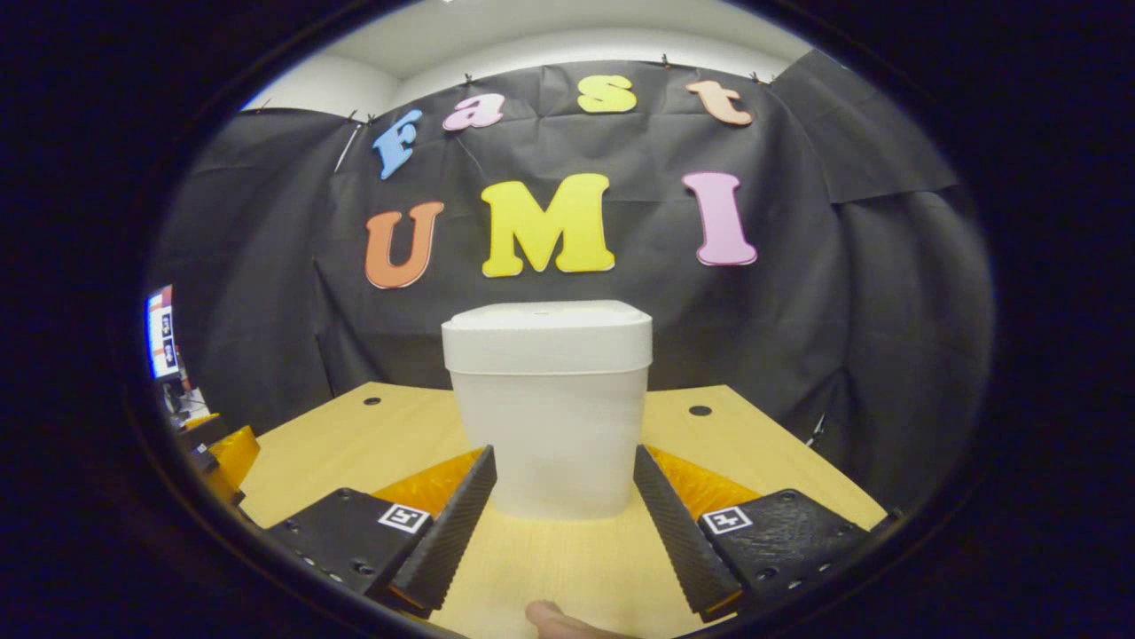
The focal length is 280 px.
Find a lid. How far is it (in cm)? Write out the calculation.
Pixel: (529, 338)
Edge pixels: (443, 341), (651, 335)
Size in the image = sqrt((651 - 443)^2 + (341 - 335)^2) = 208 px
True size: about 18.4 cm
Distance = focal length * true size / size in the image = 280 * 18.4 / 208 = 24.8 cm
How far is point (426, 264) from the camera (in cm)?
73.4
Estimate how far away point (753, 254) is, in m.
0.597
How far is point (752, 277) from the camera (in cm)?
62.1
